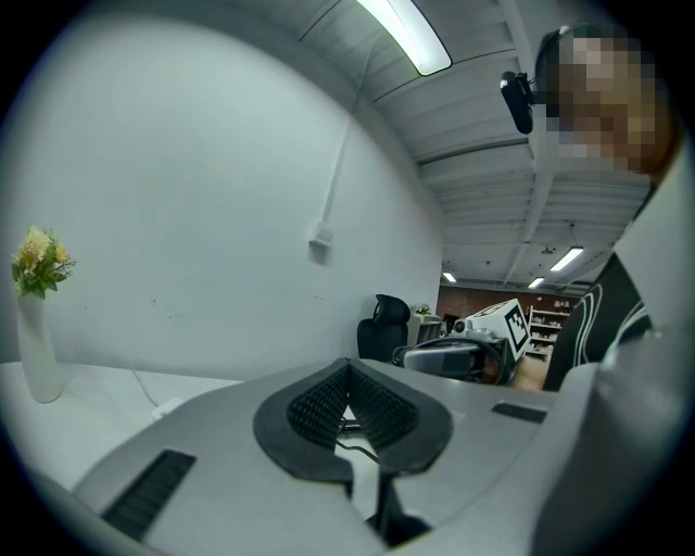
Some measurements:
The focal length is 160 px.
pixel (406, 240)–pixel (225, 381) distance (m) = 1.43
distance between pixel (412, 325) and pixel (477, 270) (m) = 4.41
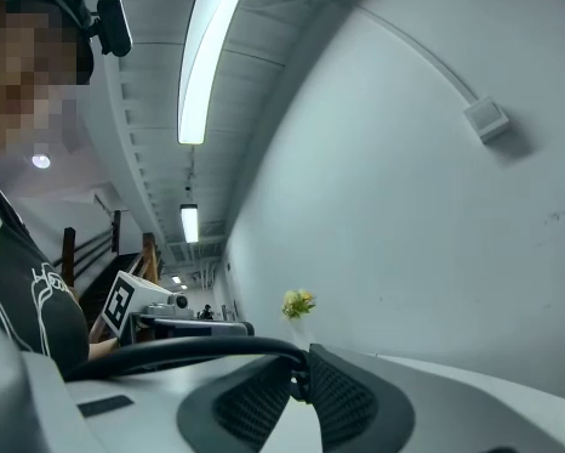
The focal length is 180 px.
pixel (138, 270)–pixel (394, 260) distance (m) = 2.68
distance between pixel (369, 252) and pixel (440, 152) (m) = 0.41
